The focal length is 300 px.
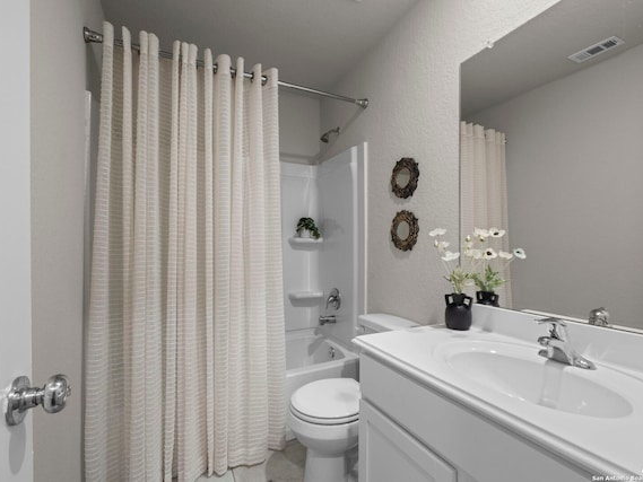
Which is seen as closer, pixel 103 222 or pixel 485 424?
pixel 485 424

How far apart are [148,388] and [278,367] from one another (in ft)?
2.04

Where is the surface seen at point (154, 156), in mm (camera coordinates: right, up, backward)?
(-789, 400, -1422)

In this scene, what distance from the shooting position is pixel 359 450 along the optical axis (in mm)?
1051

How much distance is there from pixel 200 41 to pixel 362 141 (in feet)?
4.14

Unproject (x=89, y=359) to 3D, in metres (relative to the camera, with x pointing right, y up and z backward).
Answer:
(-0.99, -0.51, -1.30)

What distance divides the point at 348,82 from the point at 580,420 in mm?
2363

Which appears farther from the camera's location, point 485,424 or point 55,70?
point 55,70

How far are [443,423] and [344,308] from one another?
1577mm

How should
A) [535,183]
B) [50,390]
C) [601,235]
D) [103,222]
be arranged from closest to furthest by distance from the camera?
1. [50,390]
2. [601,235]
3. [535,183]
4. [103,222]

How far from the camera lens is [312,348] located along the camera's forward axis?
2590mm

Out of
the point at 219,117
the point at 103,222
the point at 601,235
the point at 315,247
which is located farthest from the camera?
the point at 315,247

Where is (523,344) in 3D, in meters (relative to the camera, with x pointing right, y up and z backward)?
(0.69, -0.36, -1.00)

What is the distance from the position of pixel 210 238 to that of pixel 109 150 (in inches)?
22.9

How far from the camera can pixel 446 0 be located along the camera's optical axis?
4.72 feet

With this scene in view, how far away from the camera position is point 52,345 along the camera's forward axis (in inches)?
39.2

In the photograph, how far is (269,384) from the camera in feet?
5.50

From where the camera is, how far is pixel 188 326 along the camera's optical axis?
57.8 inches

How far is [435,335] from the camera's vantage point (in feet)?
3.64

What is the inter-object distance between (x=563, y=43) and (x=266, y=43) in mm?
1667

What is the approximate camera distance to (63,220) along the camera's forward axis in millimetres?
1123

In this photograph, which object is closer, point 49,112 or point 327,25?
point 49,112

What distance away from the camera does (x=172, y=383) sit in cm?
143
